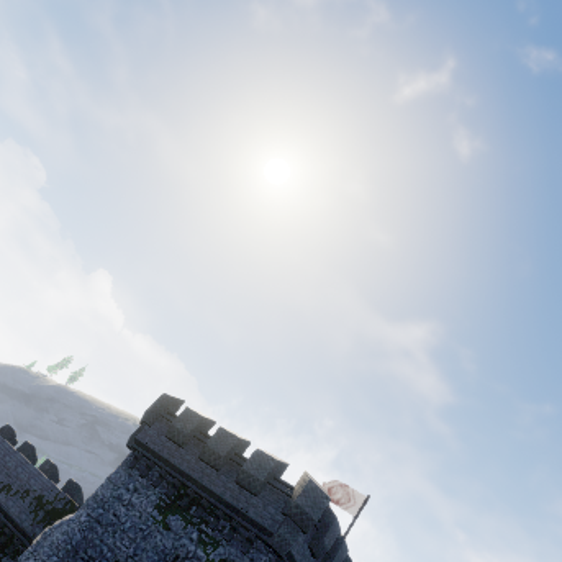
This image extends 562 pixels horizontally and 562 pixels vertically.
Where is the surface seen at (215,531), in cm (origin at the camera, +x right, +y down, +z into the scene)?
(-290, 1138, 2436)

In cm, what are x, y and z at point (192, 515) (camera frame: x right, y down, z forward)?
(-408, 1100, 2521)

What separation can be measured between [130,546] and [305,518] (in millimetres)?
8319

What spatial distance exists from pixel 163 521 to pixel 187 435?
4098 mm

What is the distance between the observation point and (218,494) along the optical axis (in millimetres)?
25076

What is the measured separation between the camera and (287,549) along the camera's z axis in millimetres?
22961

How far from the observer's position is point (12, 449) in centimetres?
3419

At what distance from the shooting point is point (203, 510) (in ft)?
82.4

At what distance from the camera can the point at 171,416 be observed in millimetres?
29220

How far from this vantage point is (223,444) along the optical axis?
1041 inches

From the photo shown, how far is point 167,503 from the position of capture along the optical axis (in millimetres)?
25943

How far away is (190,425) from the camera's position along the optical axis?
27807mm

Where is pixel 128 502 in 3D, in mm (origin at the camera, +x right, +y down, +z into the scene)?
(-7422, 10881, 26533)

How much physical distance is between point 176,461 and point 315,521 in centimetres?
784

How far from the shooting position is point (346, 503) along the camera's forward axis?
33.0m
